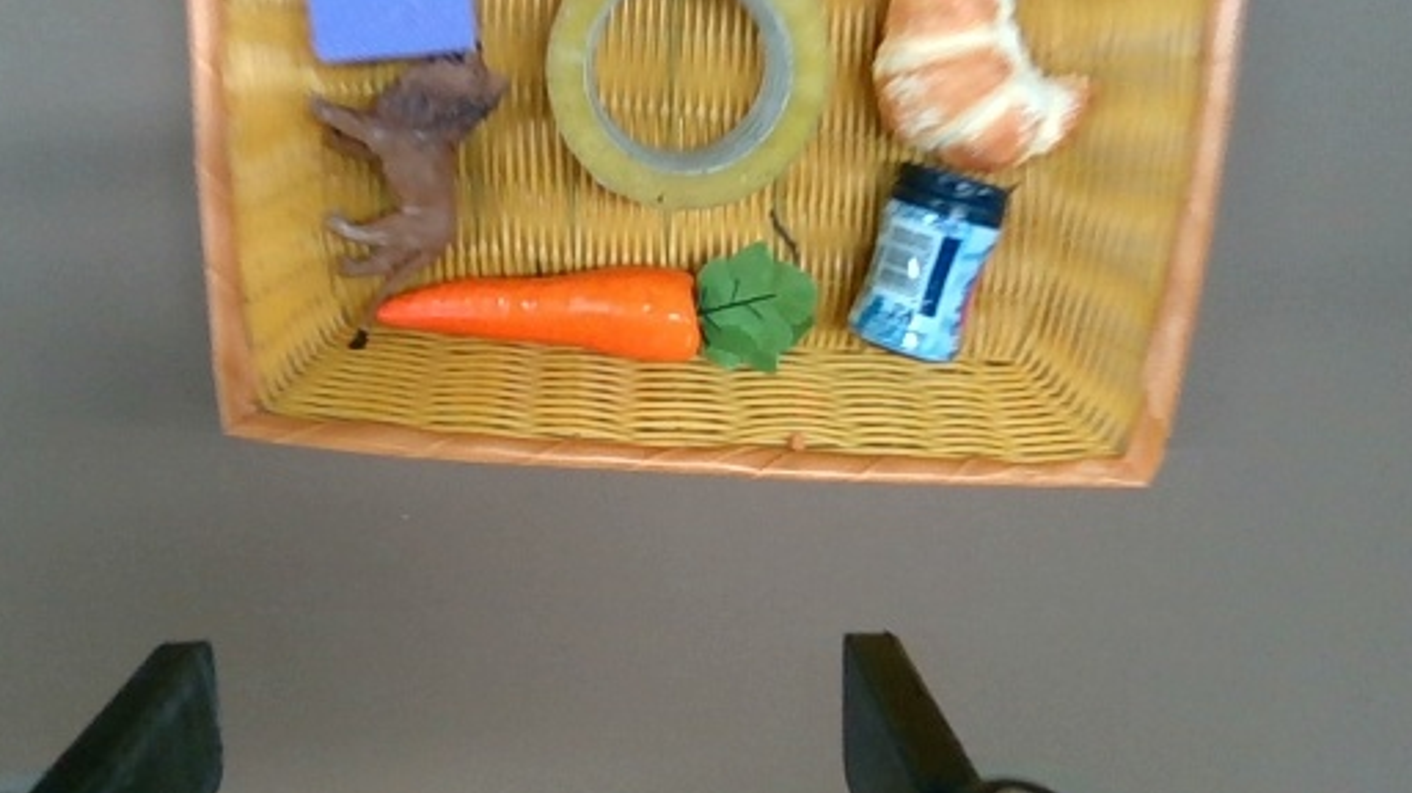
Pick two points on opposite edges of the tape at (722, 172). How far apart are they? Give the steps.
Physical size ~ 11.1 cm
Edges: (546, 68), (829, 68)
Apparent size = 829 - 546 = 283 px
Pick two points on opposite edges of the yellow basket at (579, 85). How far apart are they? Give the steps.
Physical size ~ 39.5 cm
Edges: (195, 60), (1225, 127)
Apparent size = sqrt((1225 - 195)**2 + (127 - 60)**2) = 1032 px
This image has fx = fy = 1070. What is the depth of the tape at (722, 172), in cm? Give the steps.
Depth = focal length * physical size / apparent size = 1070 * 11.1 / 283 = 42.0 cm
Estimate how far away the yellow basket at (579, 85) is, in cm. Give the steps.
Depth = focal length * physical size / apparent size = 1070 * 39.5 / 1032 = 41.0 cm
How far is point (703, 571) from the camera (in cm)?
51.3
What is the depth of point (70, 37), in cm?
45.3
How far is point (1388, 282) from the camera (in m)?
0.491
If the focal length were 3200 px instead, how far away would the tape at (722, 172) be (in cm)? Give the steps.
Depth = focal length * physical size / apparent size = 3200 * 11.1 / 283 = 125.5 cm
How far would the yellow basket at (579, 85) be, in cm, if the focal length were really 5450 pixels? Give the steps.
Depth = focal length * physical size / apparent size = 5450 * 39.5 / 1032 = 208.6 cm
